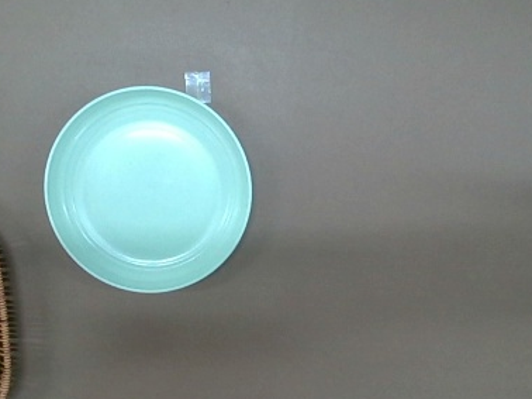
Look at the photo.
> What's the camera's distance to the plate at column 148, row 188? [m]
Roughly 0.543 meters.
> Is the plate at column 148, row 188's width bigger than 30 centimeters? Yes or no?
no
